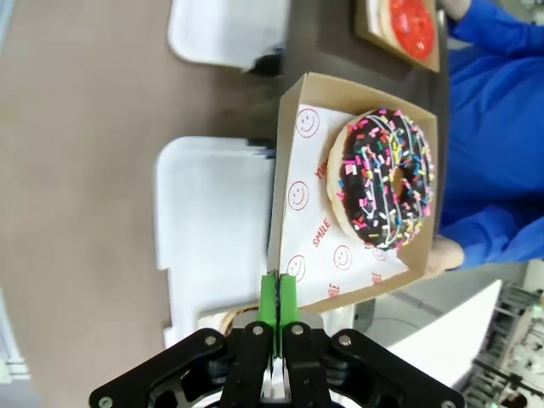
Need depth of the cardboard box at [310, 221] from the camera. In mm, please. That's 172mm.
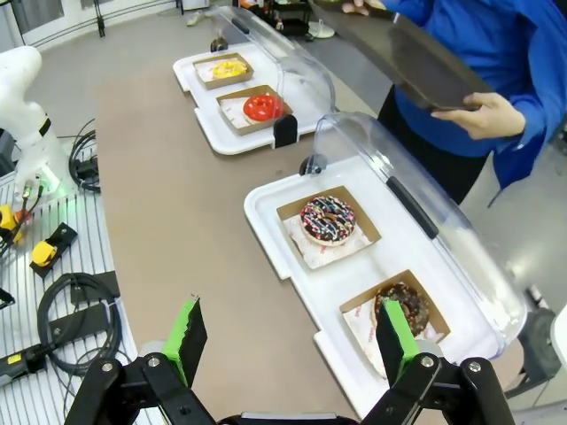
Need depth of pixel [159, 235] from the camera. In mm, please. That's 543mm.
